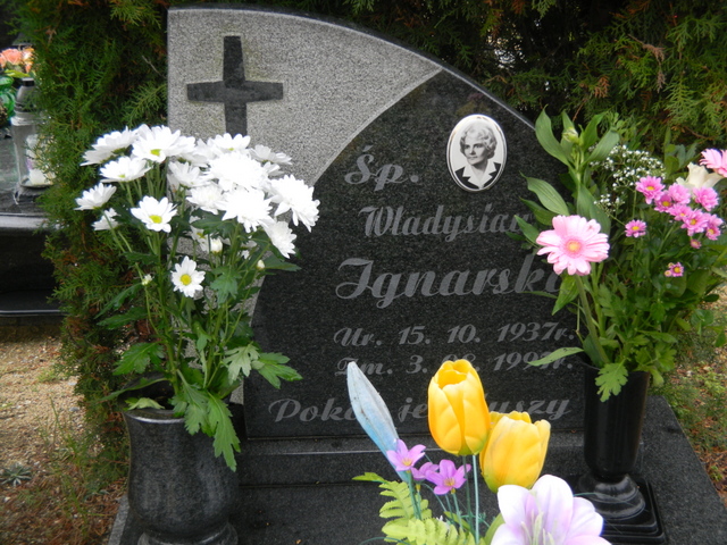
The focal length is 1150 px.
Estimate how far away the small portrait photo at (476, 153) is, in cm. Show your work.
Edges: (475, 114), (475, 192)
Real span ~ 11.7 cm
Apparent span = 192 - 114 = 78 px
Distance = focal length * real span / apparent span = 1150 * 11.7 / 78 = 172.5 cm
